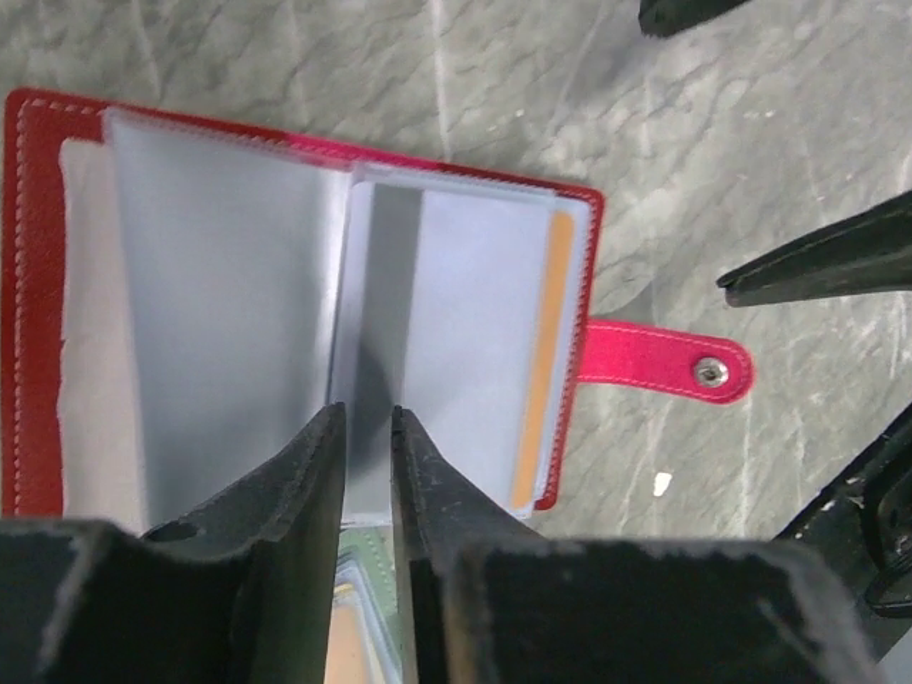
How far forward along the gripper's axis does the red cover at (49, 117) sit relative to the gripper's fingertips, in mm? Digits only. 38
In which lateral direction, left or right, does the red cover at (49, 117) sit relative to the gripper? left
